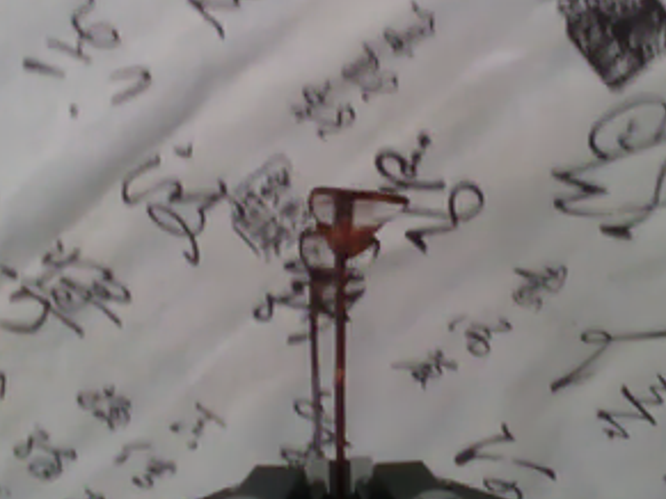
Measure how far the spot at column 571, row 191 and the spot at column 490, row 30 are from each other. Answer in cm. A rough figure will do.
6 centimetres.
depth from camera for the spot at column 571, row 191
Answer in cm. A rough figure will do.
36 centimetres.
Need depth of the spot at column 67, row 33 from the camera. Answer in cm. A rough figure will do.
35 centimetres.
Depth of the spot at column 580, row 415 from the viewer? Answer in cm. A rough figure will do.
39 centimetres.
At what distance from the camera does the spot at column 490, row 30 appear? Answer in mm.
344 millimetres.
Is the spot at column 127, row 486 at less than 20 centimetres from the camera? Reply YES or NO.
NO.
